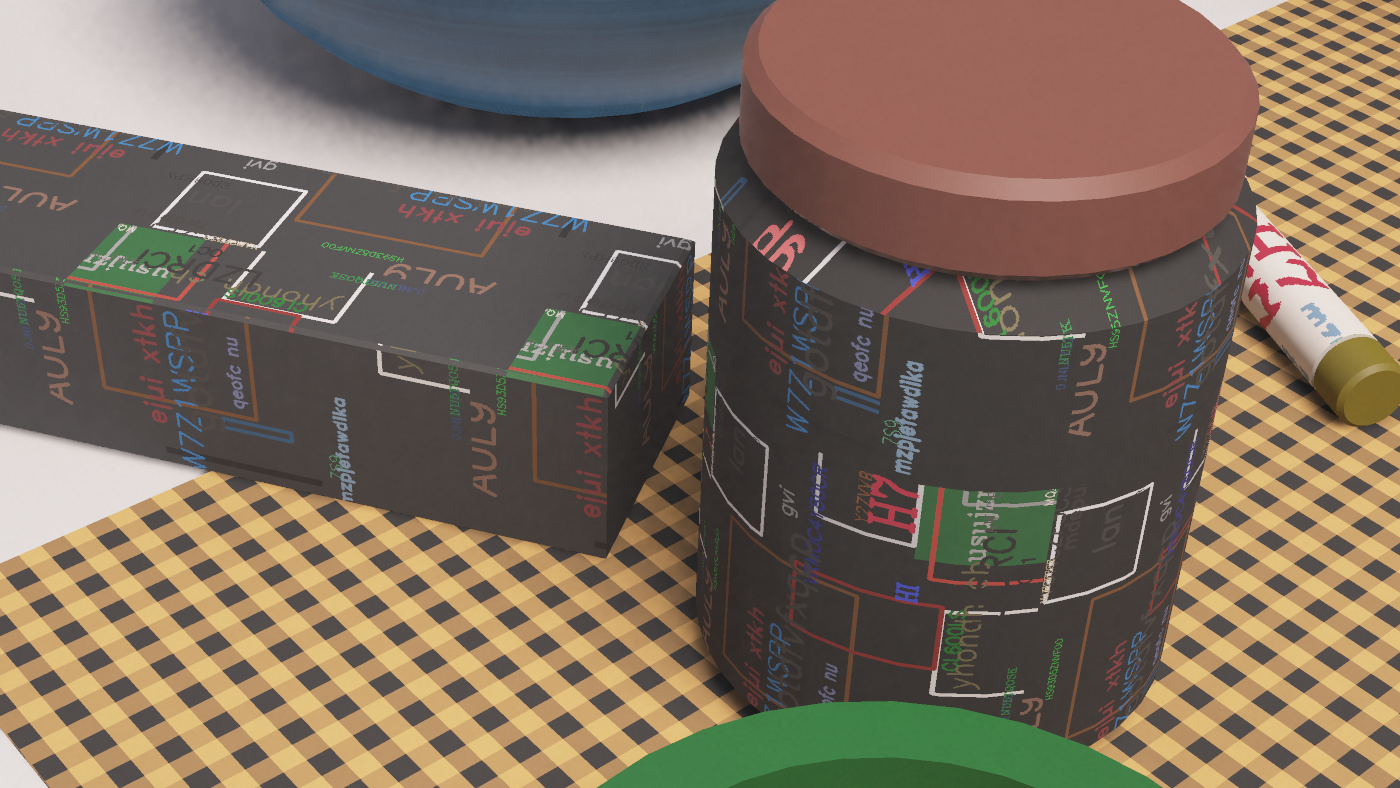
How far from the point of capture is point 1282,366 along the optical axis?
41.9 centimetres

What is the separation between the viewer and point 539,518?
36.5cm

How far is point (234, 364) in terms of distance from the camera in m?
0.36

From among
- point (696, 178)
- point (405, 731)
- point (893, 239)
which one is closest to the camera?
point (893, 239)

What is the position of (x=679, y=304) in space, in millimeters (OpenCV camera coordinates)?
(-4, -16, 381)

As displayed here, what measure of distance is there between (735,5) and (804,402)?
0.521 feet

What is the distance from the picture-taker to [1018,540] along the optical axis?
0.29 meters

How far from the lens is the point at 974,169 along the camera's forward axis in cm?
26.7

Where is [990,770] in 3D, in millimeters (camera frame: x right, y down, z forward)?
(36, 46, 265)

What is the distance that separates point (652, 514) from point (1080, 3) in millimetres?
122

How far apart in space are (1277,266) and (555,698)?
0.572ft

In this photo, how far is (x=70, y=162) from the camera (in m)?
0.40

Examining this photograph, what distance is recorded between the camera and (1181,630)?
0.36 meters

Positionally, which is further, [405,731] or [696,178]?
[696,178]

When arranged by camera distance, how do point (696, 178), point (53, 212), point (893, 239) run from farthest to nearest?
point (696, 178), point (53, 212), point (893, 239)

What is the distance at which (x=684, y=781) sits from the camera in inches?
10.30

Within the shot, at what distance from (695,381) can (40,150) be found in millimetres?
129

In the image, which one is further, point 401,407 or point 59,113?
point 59,113

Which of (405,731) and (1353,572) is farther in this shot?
(1353,572)

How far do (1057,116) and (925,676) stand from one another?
8.3 cm

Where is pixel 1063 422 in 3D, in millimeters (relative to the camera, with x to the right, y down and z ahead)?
(48, 4, 283)

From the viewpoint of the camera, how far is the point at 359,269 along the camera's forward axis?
0.37 m

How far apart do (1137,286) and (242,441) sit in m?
0.17
